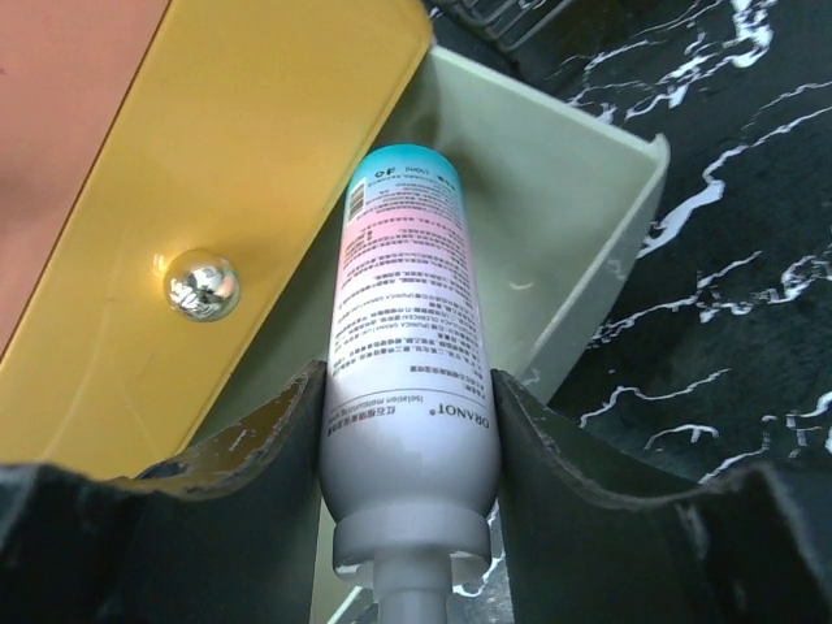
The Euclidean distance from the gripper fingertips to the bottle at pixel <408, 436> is 0.043 metres.
